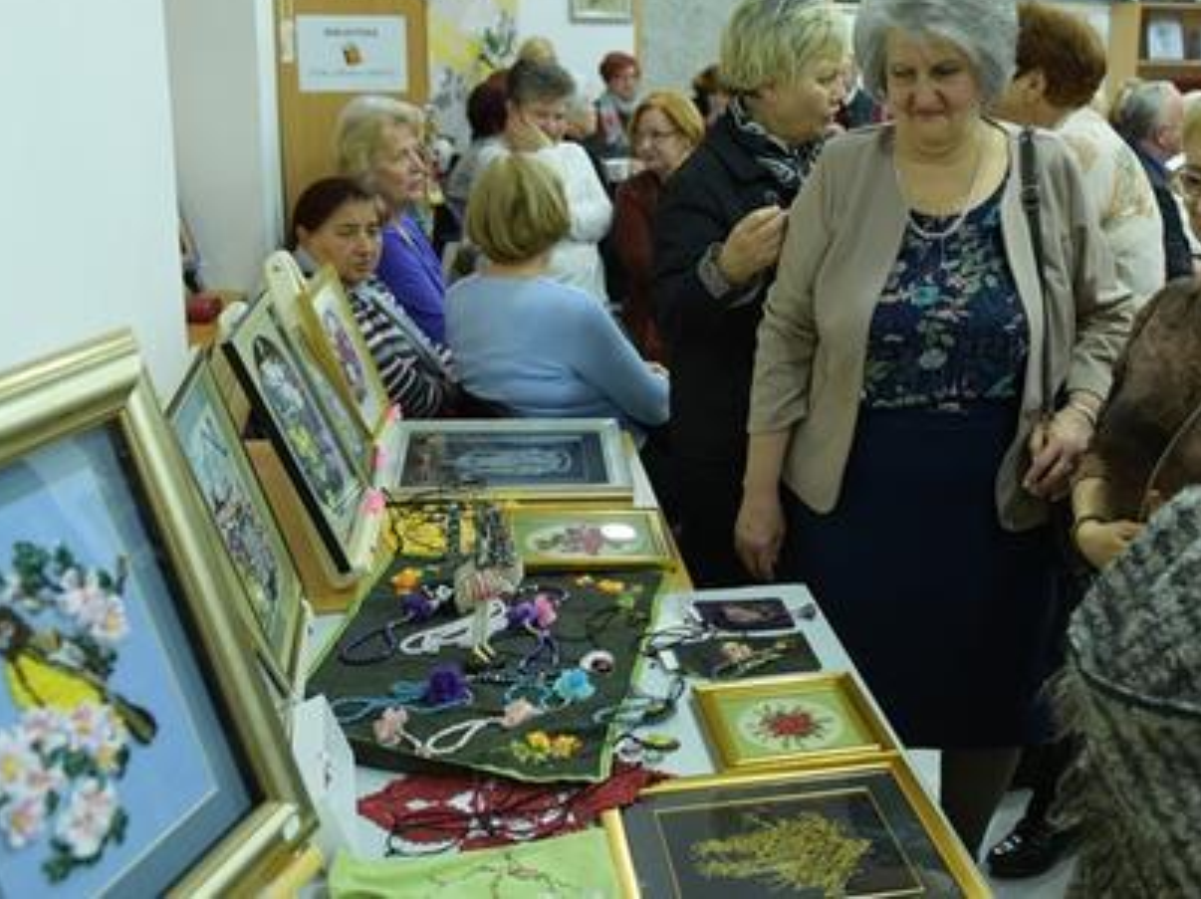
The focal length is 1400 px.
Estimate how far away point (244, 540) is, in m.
1.605
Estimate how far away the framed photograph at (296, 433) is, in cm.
190.3
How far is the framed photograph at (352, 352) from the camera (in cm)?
244.5
